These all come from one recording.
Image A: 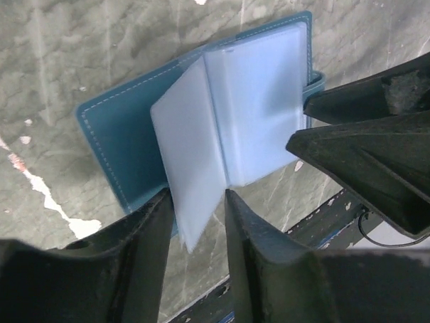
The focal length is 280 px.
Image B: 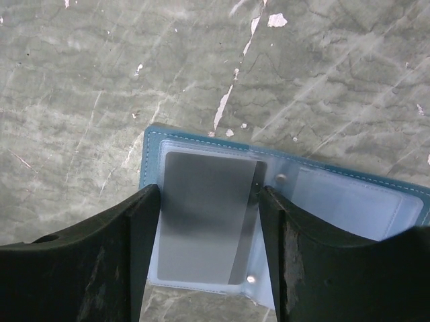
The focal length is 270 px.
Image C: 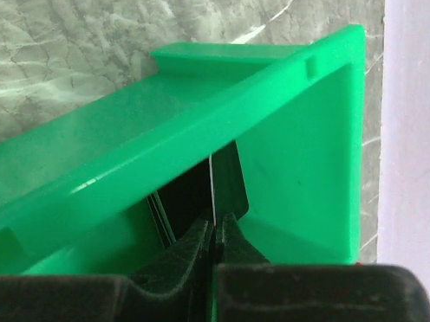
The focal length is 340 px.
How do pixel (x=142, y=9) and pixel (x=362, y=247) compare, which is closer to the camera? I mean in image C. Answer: pixel (x=142, y=9)
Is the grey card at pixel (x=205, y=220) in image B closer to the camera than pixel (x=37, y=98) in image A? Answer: nope
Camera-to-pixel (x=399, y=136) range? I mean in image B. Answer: 5.5 inches
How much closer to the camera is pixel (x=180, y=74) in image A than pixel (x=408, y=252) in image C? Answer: 11.8 inches
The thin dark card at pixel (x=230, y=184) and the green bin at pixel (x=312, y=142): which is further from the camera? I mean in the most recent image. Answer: the thin dark card
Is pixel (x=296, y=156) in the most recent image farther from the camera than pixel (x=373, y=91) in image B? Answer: yep
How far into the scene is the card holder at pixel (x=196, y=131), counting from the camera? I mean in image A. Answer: 6.1 inches
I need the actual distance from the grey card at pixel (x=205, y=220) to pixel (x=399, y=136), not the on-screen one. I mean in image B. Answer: 4.6 inches
